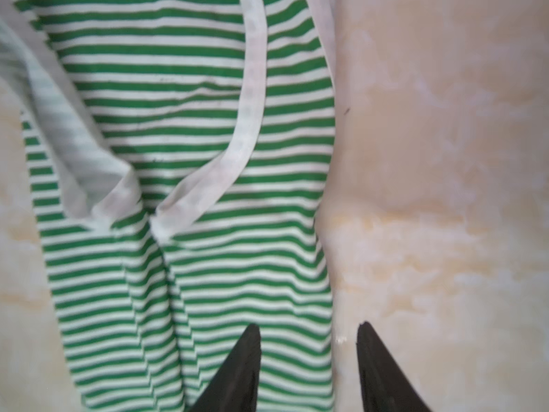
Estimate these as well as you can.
Input: Align with the striped cloth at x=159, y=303: left or right?
Output: left
Input: Still short of the striped cloth after the jaws advance 91 millimeters straight ahead? Reply YES or NO.
Output: NO
